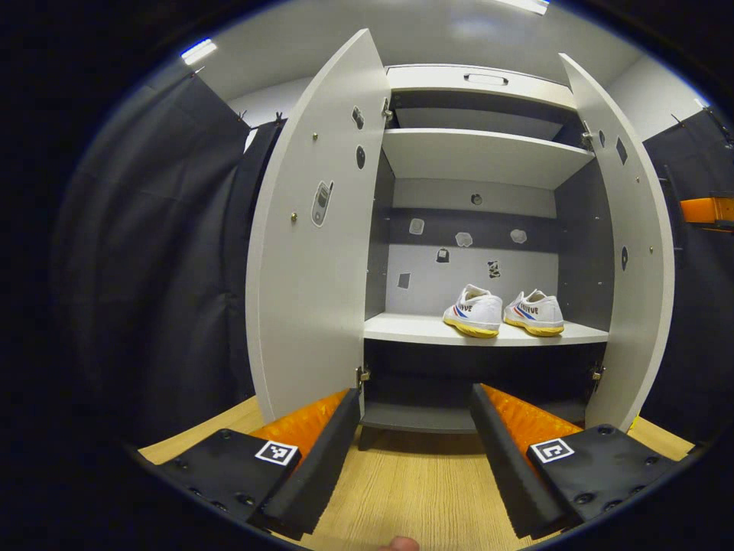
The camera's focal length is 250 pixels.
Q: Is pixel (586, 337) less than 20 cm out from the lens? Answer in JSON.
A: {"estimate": false}
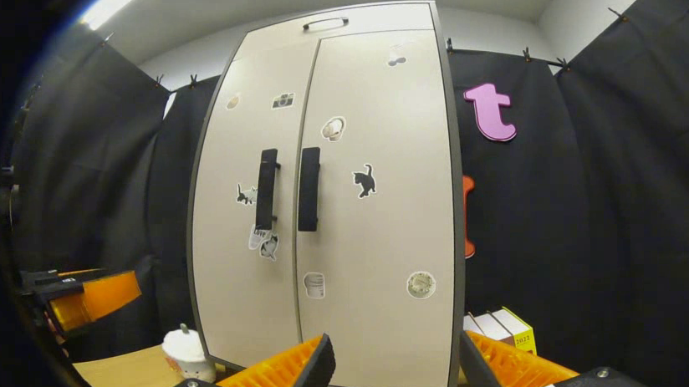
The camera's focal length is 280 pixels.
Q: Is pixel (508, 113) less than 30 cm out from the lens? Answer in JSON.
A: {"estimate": false}
